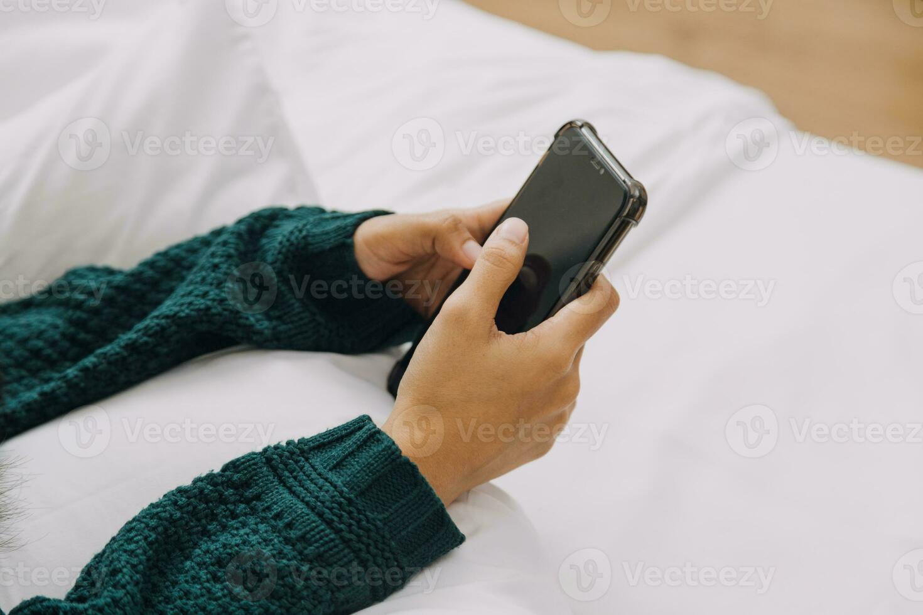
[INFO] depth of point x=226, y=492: 491 mm
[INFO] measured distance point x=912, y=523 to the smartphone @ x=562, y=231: 214 mm
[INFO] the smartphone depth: 540 mm
